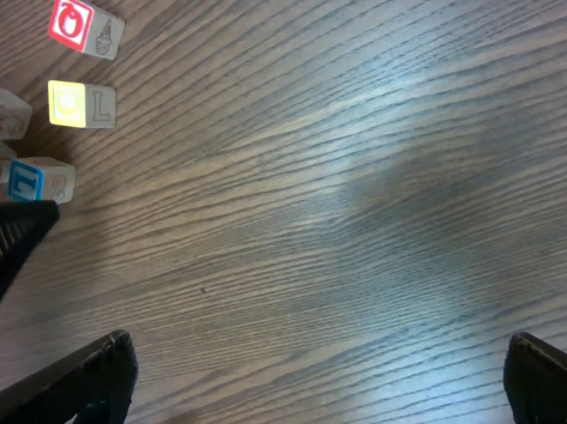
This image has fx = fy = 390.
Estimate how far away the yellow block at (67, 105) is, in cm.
26.3
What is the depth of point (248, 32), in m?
0.259
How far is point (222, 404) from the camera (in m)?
0.327
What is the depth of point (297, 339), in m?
0.298
